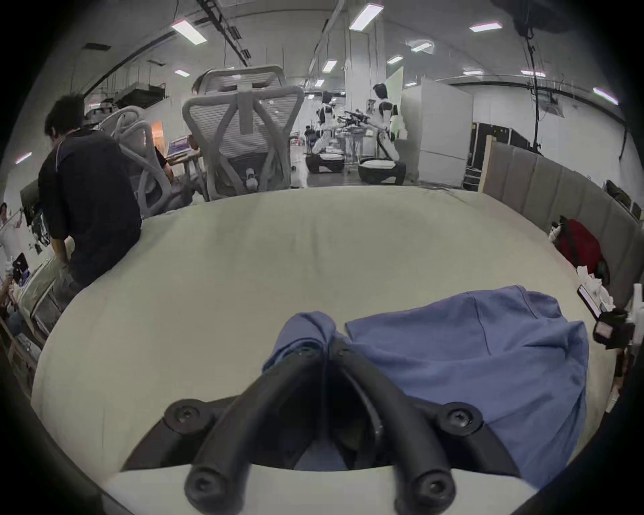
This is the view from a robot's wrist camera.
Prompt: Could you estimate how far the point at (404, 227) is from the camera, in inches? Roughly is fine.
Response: The camera is 19 in from the point at (404, 227).

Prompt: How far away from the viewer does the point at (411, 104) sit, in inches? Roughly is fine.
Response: Its depth is about 87 in.

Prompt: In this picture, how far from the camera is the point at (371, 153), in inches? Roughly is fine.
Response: Its depth is about 124 in.

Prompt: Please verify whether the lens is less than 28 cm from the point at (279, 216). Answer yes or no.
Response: No.

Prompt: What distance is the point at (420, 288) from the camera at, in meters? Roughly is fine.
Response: The camera is 0.30 m from the point at (420, 288).

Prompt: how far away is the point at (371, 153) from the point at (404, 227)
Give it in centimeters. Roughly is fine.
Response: About 333 cm.

